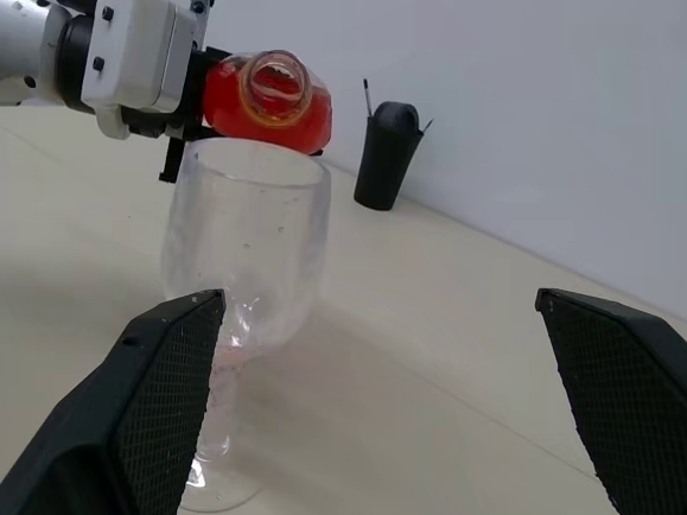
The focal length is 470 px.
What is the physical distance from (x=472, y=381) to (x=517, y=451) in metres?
0.07

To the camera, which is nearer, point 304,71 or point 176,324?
point 176,324

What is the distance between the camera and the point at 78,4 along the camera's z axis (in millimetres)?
224

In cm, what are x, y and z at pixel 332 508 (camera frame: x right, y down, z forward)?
(-0.6, 13.4, 24.8)

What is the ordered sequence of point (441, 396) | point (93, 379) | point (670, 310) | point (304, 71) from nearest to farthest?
1. point (93, 379)
2. point (304, 71)
3. point (441, 396)
4. point (670, 310)

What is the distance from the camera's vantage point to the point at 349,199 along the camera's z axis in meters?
0.67

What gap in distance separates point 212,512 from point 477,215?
1.835ft

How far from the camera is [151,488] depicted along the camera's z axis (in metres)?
0.07

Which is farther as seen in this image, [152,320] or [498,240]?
[498,240]

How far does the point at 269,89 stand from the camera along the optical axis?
0.695 feet

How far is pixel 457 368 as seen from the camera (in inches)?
15.38

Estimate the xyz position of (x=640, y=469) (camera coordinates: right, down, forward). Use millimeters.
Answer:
(45, 32, 71)

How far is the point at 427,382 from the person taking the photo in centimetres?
36.5

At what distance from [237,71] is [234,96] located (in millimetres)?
11

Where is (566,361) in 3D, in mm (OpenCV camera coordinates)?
(44, 21, 94)

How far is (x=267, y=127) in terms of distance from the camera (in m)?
0.22

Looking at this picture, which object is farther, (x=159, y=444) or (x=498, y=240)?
(x=498, y=240)

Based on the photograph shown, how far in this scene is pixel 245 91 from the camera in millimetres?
213

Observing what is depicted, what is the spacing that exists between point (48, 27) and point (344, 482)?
281 millimetres

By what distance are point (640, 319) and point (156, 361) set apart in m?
0.08

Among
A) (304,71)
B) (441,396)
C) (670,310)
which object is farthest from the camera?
(670,310)

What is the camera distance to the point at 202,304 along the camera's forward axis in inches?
3.64
